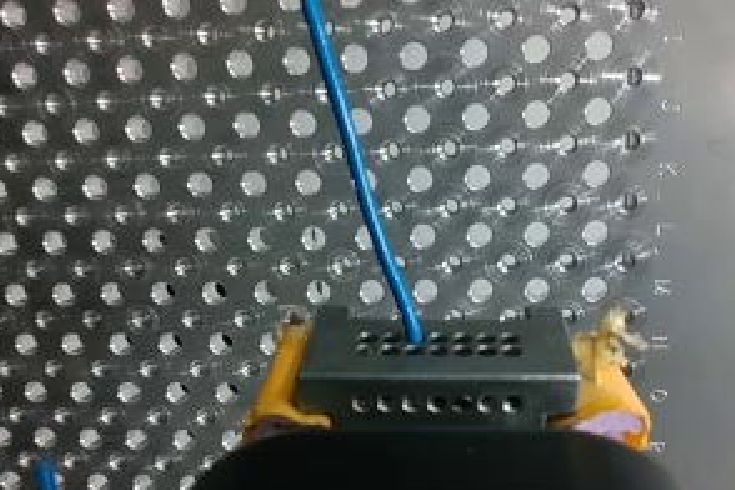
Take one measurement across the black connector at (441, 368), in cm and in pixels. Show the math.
Actual size ≈ 4.4 cm
Opposite edges: (301, 366), (578, 370)
Apparent size = √((578 - 301)² + (370 - 366)²) = 277 px
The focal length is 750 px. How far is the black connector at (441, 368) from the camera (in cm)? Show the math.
Depth = focal length × actual size / apparent size = 750 × 4.4 / 277 = 11.9 cm
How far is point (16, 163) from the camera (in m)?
0.280
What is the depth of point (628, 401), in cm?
12.2
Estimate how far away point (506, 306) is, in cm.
27.0
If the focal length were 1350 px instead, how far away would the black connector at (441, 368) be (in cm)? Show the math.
Depth = focal length × actual size / apparent size = 1350 × 4.4 / 277 = 21.4 cm
